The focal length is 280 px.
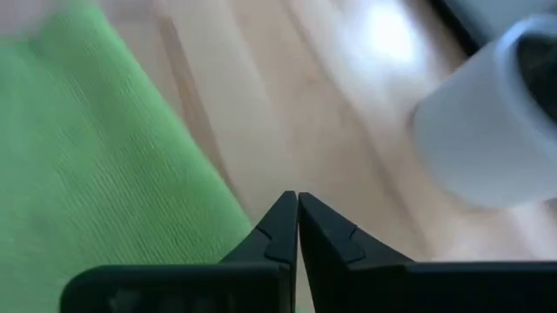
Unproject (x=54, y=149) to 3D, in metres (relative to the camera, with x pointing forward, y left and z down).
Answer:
(0.134, 0.106, -0.003)

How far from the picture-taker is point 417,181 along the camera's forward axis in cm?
19.6

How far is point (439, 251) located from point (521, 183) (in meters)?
0.061

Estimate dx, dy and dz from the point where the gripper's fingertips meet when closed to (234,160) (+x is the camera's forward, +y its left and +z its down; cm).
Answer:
(6.6, 3.7, -1.6)

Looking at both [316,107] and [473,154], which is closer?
[473,154]

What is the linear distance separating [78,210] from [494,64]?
0.218m

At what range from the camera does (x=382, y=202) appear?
185 mm

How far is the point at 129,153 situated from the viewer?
13.5 cm

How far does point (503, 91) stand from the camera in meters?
0.141

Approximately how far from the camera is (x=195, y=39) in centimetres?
20.4

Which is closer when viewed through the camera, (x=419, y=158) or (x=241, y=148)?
(x=241, y=148)

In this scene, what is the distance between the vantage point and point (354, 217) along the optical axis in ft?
0.580

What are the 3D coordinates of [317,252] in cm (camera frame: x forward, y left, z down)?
(7.9, -1.1, 2.7)

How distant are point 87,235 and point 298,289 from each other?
0.107 meters

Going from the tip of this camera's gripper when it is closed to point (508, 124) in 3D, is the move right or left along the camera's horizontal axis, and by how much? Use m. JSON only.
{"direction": "right", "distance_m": 0.106}

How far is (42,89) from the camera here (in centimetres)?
14.3

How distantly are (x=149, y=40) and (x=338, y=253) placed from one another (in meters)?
0.196

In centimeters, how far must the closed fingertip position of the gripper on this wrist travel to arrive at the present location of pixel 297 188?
6.8

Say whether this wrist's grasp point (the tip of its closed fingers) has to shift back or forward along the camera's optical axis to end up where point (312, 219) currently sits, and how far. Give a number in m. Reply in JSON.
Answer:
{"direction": "back", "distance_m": 0.026}

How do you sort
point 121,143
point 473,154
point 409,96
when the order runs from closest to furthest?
point 121,143 < point 473,154 < point 409,96

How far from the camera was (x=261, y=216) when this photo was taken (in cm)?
16.6

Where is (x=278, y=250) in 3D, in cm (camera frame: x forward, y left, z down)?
(6.3, 0.0, 2.1)

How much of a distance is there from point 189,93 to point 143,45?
0.161 ft

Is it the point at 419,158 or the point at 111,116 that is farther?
the point at 419,158

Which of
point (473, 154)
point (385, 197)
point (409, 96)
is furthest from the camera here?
point (409, 96)

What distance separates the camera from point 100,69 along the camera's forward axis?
144mm

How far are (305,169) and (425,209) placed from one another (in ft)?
0.280
